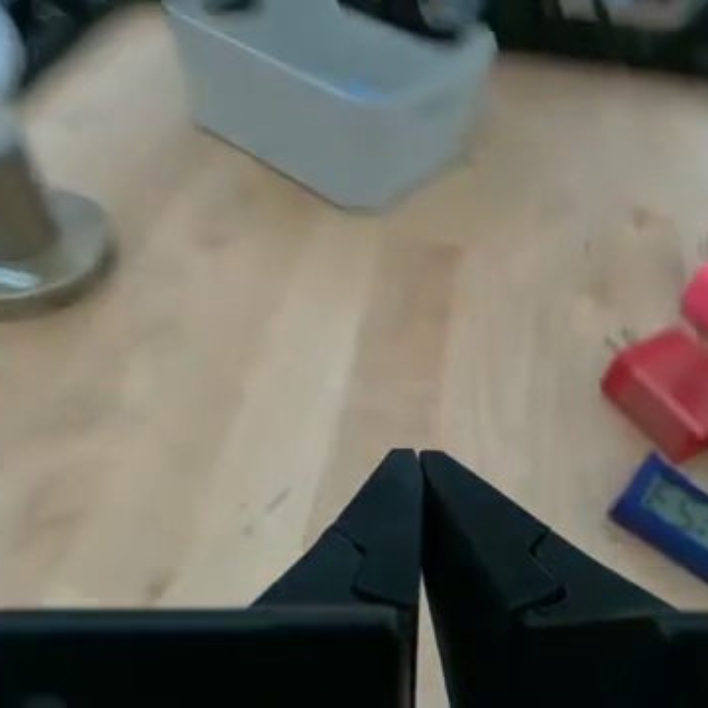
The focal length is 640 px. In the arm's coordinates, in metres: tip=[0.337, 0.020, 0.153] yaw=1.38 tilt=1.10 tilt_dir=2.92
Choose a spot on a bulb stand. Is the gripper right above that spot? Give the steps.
Bulb stand: pixel (16, 246)
Where the gripper would land: below the picture
Error right in the picture ~ -0.187 m
Error up in the picture ~ 0.216 m
Picture right, in the arm's axes = (cos(yaw), sin(yaw)) = (cos(1.38), sin(1.38)) = (0.190, 0.982)
Picture up, in the arm's axes = (-sin(yaw), cos(yaw)) = (-0.982, 0.190)
Move = error right * picture right + error up * picture up = -0.187 * (0.190, 0.982) + 0.216 * (-0.982, 0.190) = (-0.248, -0.143) m
Target = tip + move = (0.337, 0.020) + (-0.248, -0.143) = (0.089, -0.123) m
Length of the move = sqrt((-0.248)**2 + (-0.143)**2) = 0.286 m
Lined up (within 0.02 m)? 0.286 >= 0.02, so no
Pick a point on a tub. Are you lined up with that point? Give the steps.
Tub: pixel (331, 89)
Where the gripper would land: below the picture
Error right in the picture ~ -0.021 m
Error up in the picture ~ 0.299 m
Picture right, in the arm's axes = (cos(yaw), sin(yaw)) = (cos(1.38), sin(1.38)) = (0.190, 0.982)
Picture up, in the arm's axes = (-sin(yaw), cos(yaw)) = (-0.982, 0.190)
Move = error right * picture right + error up * picture up = -0.021 * (0.190, 0.982) + 0.299 * (-0.982, 0.190) = (-0.298, 0.036) m
Target = tip + move = (0.337, 0.020) + (-0.298, 0.036) = (0.039, 0.056) m
Length of the move = sqrt((-0.298)**2 + 0.036**2) = 0.300 m
Lined up (within 0.02 m)? 0.300 >= 0.02, so no
